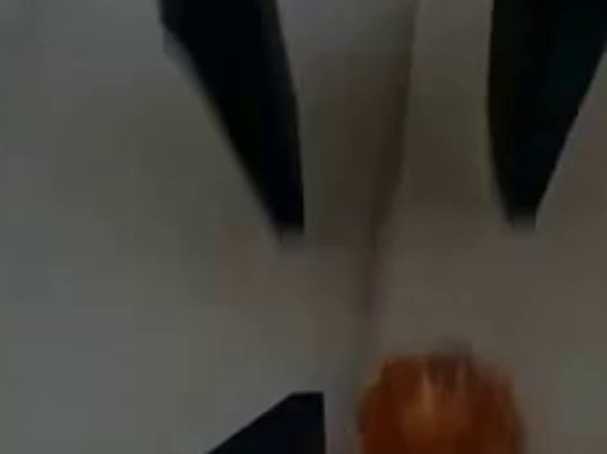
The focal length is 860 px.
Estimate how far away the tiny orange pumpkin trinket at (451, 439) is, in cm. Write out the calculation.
True size ~ 2.2 cm
Edges: (361, 445), (524, 435)
Apparent size = sqrt((524 - 361)**2 + (445 - 435)**2) = 163 px
Distance = focal length * true size / apparent size = 860 * 2.2 / 163 = 11.6 cm
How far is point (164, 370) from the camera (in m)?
0.127
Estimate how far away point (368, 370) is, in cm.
12.6
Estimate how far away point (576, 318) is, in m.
0.127
